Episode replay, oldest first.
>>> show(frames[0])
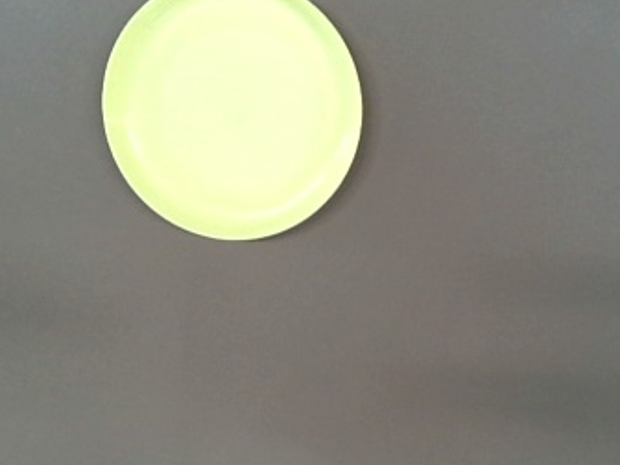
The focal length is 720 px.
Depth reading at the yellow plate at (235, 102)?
around 20.6 inches
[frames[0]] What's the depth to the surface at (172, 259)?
around 22.0 inches
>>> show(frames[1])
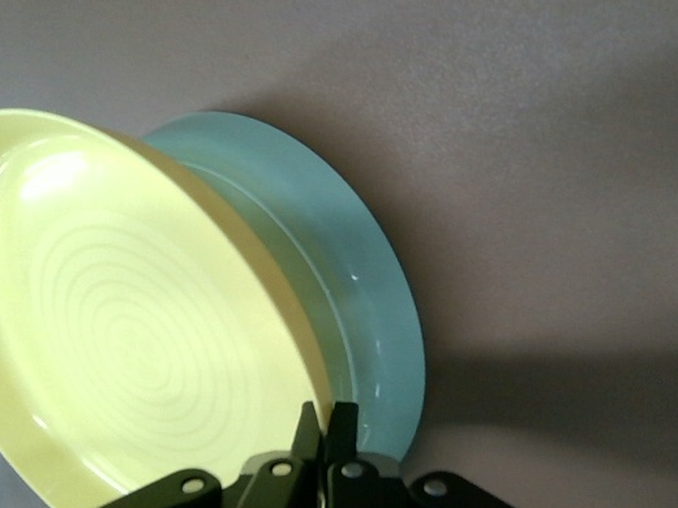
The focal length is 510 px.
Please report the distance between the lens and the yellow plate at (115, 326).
around 8.0 inches
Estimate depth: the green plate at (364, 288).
around 6.8 inches
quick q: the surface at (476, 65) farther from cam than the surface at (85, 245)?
no
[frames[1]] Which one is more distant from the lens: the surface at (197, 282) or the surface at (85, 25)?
the surface at (85, 25)
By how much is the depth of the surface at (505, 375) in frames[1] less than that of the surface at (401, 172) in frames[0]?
14.5 inches
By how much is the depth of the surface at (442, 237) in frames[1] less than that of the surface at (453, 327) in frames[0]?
15.5 inches
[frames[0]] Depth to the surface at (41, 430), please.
around 23.6 inches
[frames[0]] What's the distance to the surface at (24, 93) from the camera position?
around 21.2 inches
